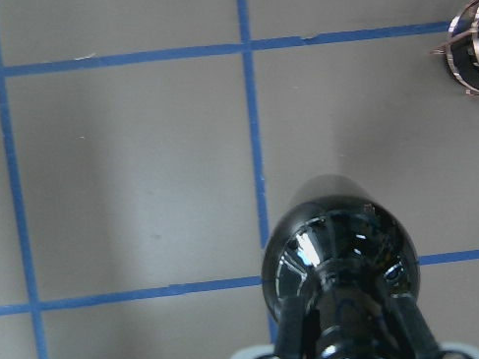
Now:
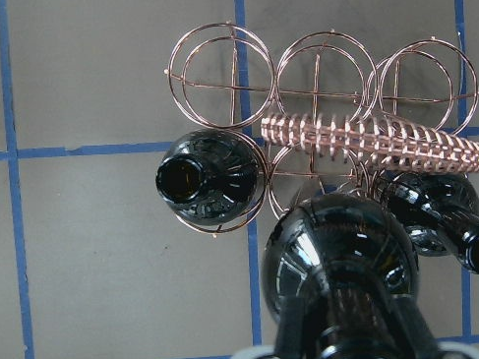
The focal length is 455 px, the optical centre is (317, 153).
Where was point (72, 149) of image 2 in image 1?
[309, 37]
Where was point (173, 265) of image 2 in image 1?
[414, 158]
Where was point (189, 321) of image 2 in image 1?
[431, 217]
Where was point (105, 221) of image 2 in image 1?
[344, 115]
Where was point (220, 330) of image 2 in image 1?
[464, 226]
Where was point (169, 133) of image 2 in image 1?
[408, 16]
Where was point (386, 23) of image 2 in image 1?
out of view
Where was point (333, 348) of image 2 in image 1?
moved
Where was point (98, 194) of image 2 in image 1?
[337, 85]
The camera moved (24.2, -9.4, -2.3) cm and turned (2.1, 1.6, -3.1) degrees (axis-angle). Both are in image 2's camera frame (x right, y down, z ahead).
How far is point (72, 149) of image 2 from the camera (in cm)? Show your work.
Same point in image 1: (309, 37)
Lens distortion: small
With the camera's turn undone = (309, 37) rotated by (-2.1, -1.6, 3.1) degrees = (302, 54)
Disparity in x = 302 - 72 = 230 px
Pixels from centre = 302 - 317 = -15 px
Depth = (focal length * move right - pixels from centre * move ahead) / disparity = (455 * 24.2 - (-15) * (-2.3)) / 230 = (11011 - 34.5) / 230 = 10976.5 / 230 = 47.7 cm
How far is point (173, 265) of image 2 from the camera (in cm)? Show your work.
Same point in image 1: (414, 158)
Lens distortion: small
With the camera's turn undone = (414, 158) rotated by (-2.1, -1.6, 3.1) degrees = (400, 179)
Disparity in x = 400 - 173 = 227 px
Pixels from centre = 400 - 317 = 83 px
Depth = (focal length * move right - pixels from centre * move ahead) / disparity = (455 * 24.2 - 83 * (-2.3)) / 227 = (11011 - (-190.9)) / 227 = 11201.9 / 227 = 49.3 cm
